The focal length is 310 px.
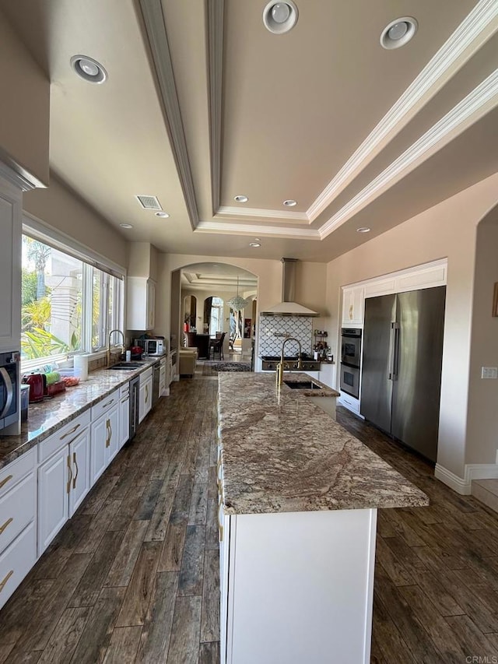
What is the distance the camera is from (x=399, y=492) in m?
1.10

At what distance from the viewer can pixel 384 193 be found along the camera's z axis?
287 cm

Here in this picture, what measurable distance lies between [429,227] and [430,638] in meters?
3.34

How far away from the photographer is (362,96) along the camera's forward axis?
198cm

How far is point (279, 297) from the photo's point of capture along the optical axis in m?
6.30

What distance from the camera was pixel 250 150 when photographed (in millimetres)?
2703

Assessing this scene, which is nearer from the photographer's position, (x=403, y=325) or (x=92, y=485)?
(x=92, y=485)

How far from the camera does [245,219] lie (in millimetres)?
4262

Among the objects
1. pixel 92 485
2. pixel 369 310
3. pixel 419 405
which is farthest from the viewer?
pixel 369 310

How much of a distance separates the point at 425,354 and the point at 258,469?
9.33 ft

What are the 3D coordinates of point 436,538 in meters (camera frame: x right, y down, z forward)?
(1.37, 1.51, 2.24)

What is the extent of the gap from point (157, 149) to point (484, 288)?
2.98 meters

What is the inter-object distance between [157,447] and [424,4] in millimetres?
4117

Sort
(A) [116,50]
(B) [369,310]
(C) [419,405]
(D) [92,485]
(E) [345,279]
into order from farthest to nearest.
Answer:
(E) [345,279], (B) [369,310], (C) [419,405], (D) [92,485], (A) [116,50]

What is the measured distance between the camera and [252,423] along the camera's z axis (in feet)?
6.07

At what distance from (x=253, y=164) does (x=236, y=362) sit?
8.49m

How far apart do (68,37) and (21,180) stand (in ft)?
2.37

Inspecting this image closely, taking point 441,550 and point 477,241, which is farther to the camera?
point 477,241

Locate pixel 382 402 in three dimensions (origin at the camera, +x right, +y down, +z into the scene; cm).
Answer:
(182, 97, 420)

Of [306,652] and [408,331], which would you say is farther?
[408,331]

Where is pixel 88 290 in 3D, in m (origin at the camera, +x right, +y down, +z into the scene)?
(-2.06, -0.53, 3.94)

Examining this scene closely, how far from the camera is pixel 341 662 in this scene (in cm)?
118

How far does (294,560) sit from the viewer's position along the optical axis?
1122 mm
